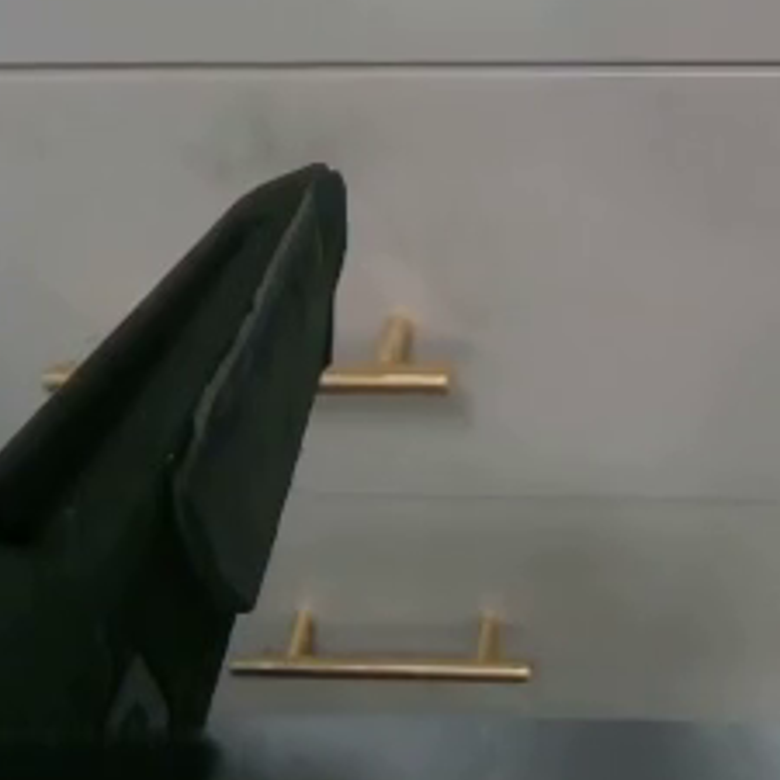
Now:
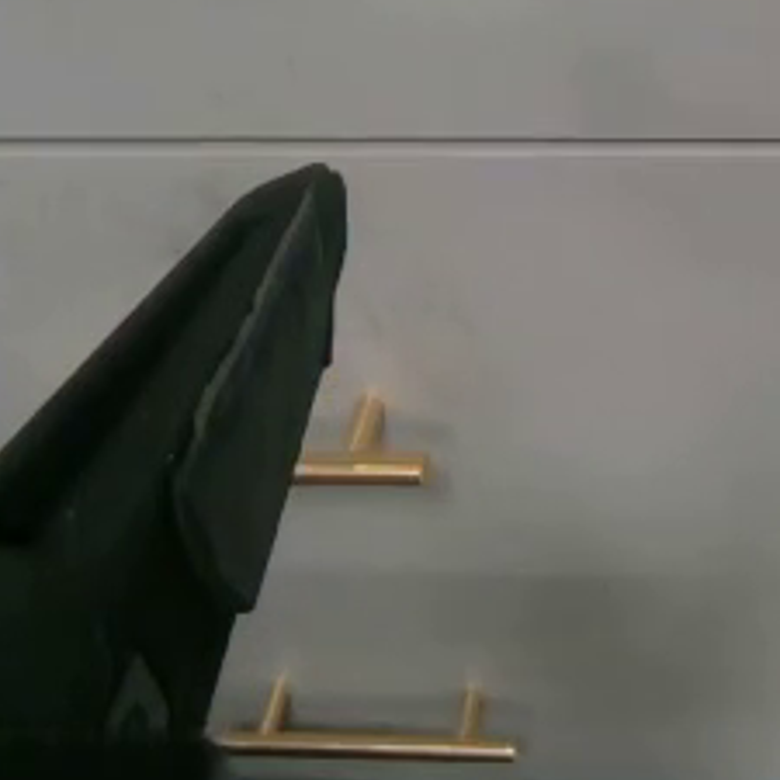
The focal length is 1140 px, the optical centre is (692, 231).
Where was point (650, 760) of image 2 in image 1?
[655, 692]
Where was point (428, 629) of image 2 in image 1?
[446, 555]
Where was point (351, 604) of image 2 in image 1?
[374, 531]
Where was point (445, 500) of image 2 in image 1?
[467, 419]
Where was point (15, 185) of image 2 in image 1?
[75, 109]
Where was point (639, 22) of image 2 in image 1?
out of view
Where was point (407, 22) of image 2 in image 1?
out of view
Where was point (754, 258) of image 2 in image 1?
[755, 180]
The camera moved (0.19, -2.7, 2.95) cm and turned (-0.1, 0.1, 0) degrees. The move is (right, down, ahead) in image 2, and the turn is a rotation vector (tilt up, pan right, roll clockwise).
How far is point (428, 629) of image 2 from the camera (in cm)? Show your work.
Match in image 1: (446, 555)
Lens distortion: small
Corrected for the turn = (446, 555) rotated by (0.1, -0.1, 0) degrees = (444, 553)
Disparity in y = 553 - 629 = -76 px
Pixels from centre = 553 - 231 = 322 px
Depth = (focal length * move down - pixels from centre * move ahead) / disparity = (1140 * (-2.7) - 322 * 2.95) / (-76) = (-3078 - 949.9) / (-76) = -4027.9 / (-76) = 53.0 cm
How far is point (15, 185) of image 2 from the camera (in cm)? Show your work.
Match in image 1: (75, 109)
Lens distortion: small
Corrected for the turn = (75, 109) rotated by (0.1, -0.1, 0) degrees = (72, 107)
Disparity in y = 107 - 185 = -78 px
Pixels from centre = 107 - 231 = -124 px
Depth = (focal length * move down - pixels from centre * move ahead) / disparity = (1140 * (-2.7) - (-124) * 2.95) / (-78) = (-3078 - (-365.8)) / (-78) = -2712.2 / (-78) = 34.8 cm
